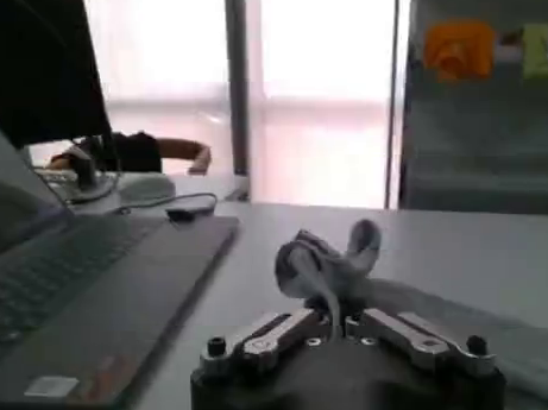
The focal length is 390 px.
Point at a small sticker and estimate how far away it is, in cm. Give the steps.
Pixel: (55, 386)
Opposite edges: (29, 386), (75, 386)
Size in pixels = 75 - 29 = 46 px
Real size: about 2.9 cm
Distance = focal length * real size / size in pixels = 390 * 2.9 / 46 = 24.6 cm
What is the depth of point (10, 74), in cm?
70.8
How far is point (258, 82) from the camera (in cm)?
175.0
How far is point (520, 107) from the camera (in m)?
1.406
